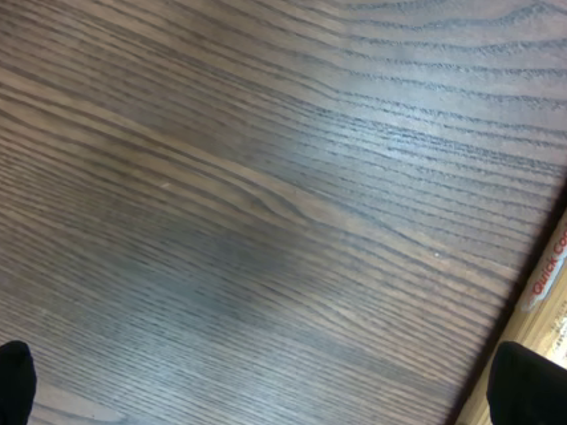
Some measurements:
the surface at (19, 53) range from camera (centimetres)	20.5
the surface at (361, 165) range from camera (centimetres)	22.0
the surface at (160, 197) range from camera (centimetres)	22.1
